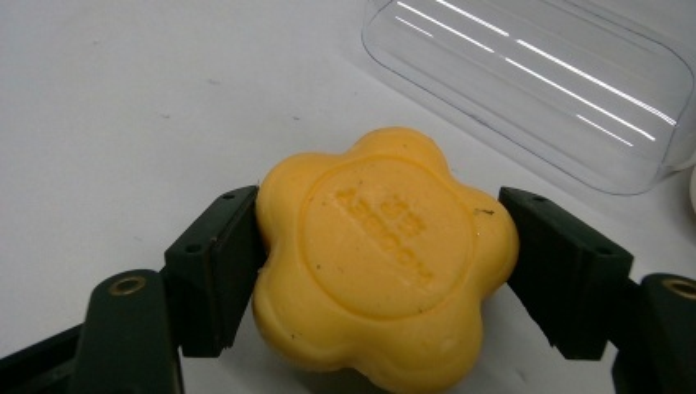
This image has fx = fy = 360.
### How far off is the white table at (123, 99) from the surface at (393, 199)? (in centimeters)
11.2 centimeters

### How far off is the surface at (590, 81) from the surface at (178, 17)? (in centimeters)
17.7 centimeters

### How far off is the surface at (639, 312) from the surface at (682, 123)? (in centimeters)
12.7 centimeters

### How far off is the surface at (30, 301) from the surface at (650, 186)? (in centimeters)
20.3 centimeters

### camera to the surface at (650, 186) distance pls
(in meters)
0.128 meters

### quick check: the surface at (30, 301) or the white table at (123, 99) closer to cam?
the surface at (30, 301)

